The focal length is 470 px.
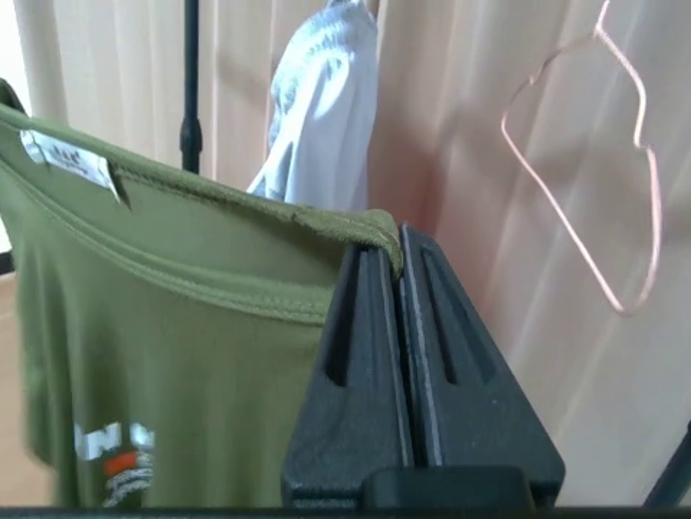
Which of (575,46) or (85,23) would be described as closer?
(575,46)

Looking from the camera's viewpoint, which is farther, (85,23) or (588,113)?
(85,23)

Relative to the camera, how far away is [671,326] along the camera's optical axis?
595mm

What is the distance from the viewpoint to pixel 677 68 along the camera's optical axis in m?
0.490

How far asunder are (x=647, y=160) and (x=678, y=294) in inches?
7.00

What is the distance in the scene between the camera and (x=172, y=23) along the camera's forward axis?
0.839 metres

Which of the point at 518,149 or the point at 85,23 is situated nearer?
the point at 518,149

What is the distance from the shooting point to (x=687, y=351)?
60.0 centimetres

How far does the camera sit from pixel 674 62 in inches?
19.24

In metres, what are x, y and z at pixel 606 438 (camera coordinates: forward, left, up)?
(0.709, -0.405, -0.279)

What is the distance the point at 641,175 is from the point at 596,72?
0.133m

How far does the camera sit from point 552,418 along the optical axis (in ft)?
2.456

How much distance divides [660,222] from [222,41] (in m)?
0.722

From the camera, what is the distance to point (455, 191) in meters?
0.675

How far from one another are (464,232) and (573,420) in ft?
1.144

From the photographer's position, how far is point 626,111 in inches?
20.84

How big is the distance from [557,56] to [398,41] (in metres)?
0.207

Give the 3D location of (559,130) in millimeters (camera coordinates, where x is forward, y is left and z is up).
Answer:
(573, -266, 160)

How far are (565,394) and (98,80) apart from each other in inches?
43.37

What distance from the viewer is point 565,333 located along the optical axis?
679 millimetres

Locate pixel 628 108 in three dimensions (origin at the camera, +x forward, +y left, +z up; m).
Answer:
(0.527, -0.326, 0.173)
